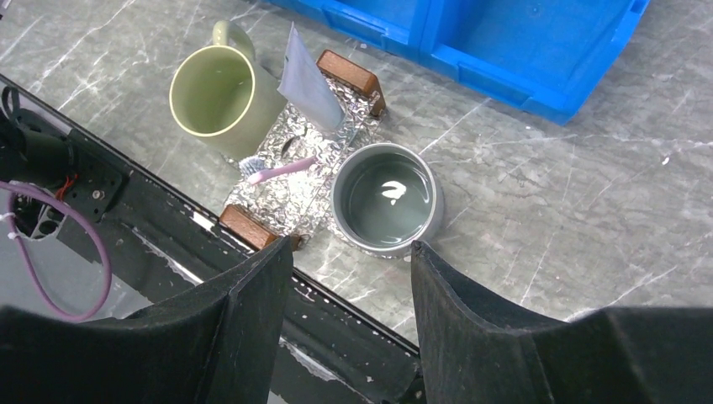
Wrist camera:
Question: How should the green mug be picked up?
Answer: By its handle, keeping it upright.

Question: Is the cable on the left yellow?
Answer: No, it's purple.

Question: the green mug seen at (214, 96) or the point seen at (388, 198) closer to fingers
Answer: the point seen at (388, 198)

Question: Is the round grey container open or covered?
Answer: It is open at the top.

